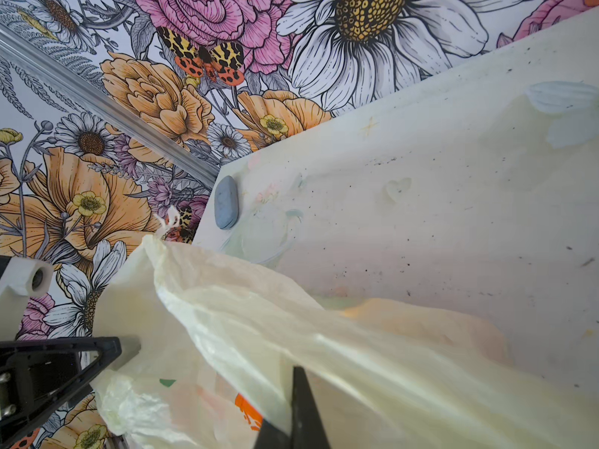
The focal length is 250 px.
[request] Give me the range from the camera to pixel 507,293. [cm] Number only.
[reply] 22.4
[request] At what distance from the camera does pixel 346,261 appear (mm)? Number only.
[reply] 347
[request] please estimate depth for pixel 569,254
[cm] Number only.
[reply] 21.1
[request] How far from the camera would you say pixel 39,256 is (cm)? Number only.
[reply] 53.8
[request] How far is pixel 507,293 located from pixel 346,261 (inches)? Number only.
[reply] 6.7
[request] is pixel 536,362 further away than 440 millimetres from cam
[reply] No.
